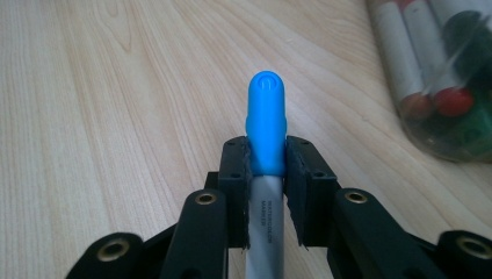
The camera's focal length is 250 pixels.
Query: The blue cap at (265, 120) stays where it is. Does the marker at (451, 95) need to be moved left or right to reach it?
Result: left
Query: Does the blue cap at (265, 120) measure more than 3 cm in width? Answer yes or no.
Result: no
